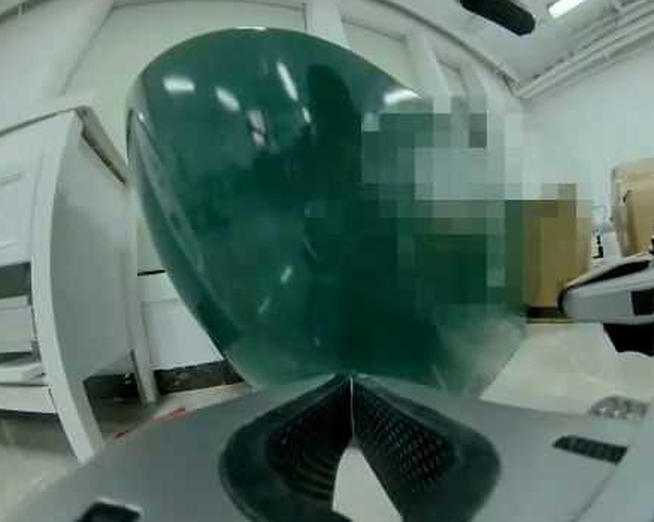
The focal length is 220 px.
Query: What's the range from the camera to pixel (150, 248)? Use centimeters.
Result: 90.0 cm
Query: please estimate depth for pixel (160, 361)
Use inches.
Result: 26.7 in
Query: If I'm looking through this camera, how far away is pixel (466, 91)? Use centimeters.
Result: 185.3 cm
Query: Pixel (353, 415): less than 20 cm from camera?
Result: yes
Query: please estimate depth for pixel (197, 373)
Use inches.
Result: 27.9 in
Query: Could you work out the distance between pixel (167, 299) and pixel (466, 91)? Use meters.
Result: 3.079 m
